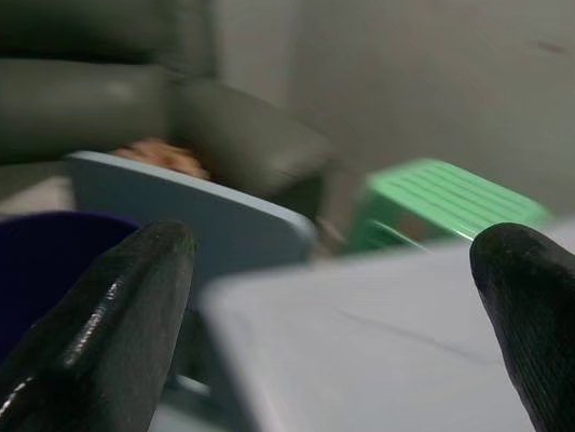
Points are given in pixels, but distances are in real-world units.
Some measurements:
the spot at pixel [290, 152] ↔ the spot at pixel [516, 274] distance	32.7 in
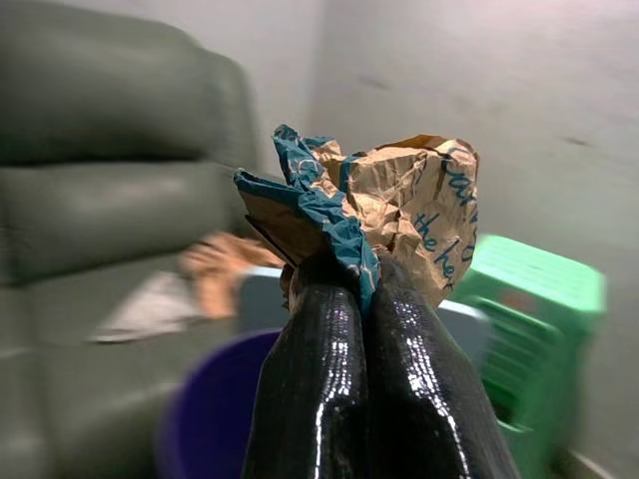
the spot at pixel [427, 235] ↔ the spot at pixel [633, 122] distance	39.7 in
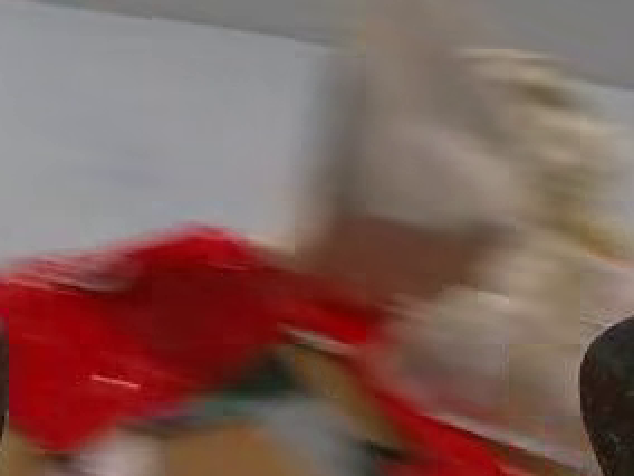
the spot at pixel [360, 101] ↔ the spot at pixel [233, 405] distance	3.9 in
